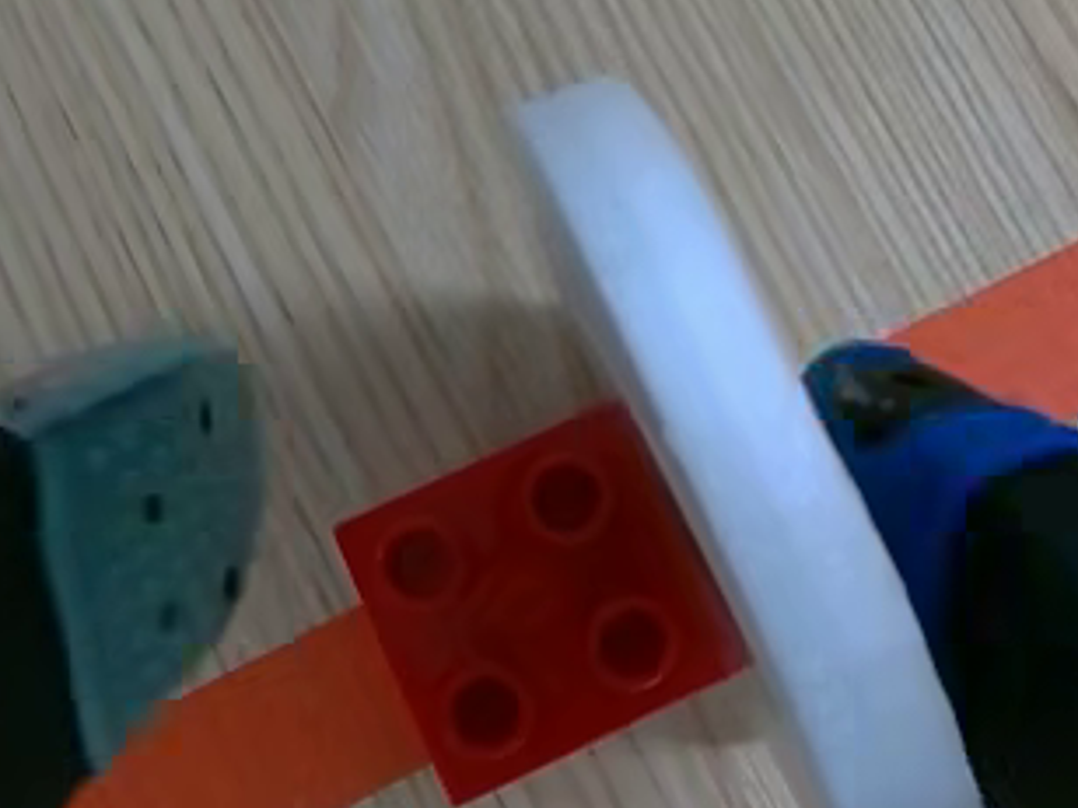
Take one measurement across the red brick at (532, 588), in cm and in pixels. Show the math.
Physical size ≈ 3.2 cm
Edges: (474, 462), (601, 735)
Apparent size = √((601 - 474)² + (735 - 462)²) = 301 px
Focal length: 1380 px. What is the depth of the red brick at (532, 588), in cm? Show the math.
Distance = focal length · physical size / apparent size = 1380 · 3.2 / 301 = 14.7 cm
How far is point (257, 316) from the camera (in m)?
0.17
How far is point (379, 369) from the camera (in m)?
0.17
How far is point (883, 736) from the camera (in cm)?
8.1
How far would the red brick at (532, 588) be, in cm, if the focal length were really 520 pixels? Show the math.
Distance = focal length · physical size / apparent size = 520 · 3.2 / 301 = 5.5 cm
